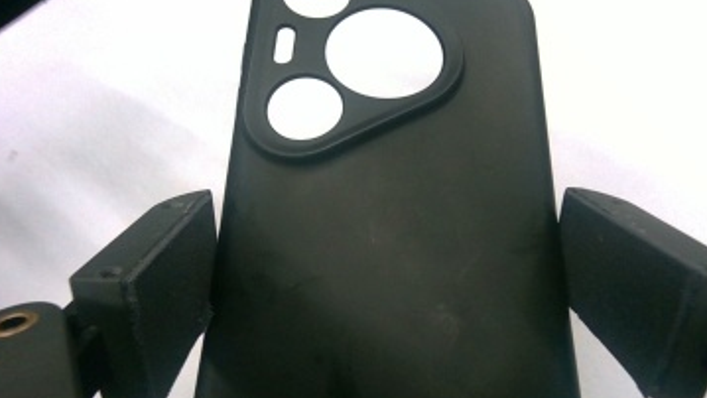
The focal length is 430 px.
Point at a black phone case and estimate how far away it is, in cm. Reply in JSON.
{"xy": [388, 347], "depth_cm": 8.7}
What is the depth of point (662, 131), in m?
0.191
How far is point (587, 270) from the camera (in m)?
0.090
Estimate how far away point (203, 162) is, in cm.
23.9
